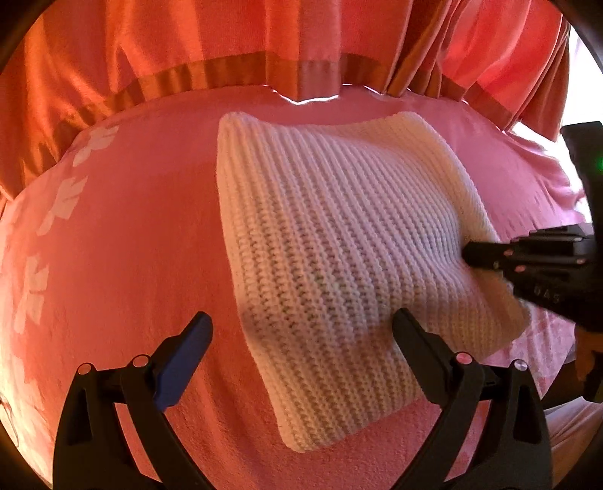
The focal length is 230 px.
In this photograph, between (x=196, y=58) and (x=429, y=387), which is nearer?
(x=429, y=387)

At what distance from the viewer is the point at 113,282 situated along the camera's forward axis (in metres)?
0.157

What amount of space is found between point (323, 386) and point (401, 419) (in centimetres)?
9.3

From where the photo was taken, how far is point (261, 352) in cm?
9.7

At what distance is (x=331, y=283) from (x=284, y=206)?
0.044 metres

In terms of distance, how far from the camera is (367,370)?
9.3 centimetres

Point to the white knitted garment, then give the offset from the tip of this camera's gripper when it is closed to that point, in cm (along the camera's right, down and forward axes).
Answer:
[339, 241], offset (1.9, -3.7, -2.0)

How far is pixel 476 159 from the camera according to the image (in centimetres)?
30.6

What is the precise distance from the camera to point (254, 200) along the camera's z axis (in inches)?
4.54

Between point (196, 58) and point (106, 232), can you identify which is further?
point (196, 58)

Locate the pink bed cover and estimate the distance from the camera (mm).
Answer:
(132,245), 178 mm

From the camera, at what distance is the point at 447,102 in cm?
41.4

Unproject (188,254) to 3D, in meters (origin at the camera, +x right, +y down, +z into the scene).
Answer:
(-0.092, 0.007, 0.178)

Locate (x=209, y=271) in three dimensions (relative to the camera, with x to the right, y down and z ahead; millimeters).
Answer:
(-70, 20, 172)

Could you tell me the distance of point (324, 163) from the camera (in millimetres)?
135

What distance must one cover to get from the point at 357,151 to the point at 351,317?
111 mm

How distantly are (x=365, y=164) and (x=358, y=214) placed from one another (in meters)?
0.044

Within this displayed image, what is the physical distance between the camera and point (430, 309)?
11.0 cm

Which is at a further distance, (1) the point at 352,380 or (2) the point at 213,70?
(2) the point at 213,70
